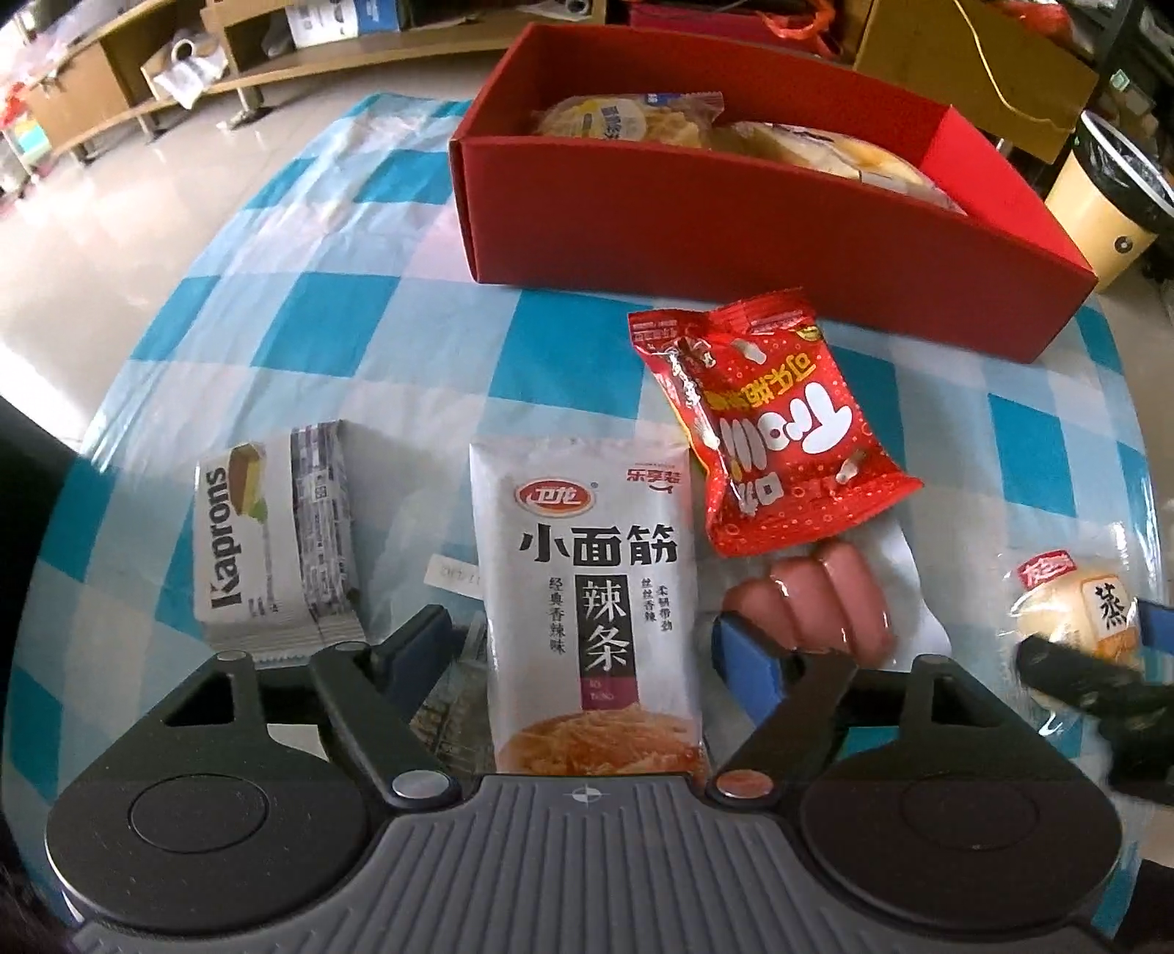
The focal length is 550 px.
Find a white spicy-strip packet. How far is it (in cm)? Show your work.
Position in the image: (587, 585)
Endpoints: (487, 614), (695, 604)
Apparent span = √((695 − 487)² + (614 − 604)²) = 208 px
True span ≈ 5.3 cm
Depth = focal length × true span / apparent span = 550 × 5.3 / 208 = 14.0 cm
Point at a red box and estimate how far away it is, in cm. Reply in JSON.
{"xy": [734, 213], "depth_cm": 17.1}
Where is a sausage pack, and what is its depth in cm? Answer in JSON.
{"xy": [814, 608], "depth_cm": 15.3}
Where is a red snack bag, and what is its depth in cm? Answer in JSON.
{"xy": [763, 434], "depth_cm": 17.5}
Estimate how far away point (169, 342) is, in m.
0.206
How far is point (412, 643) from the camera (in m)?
0.117
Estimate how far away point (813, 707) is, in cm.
7.8
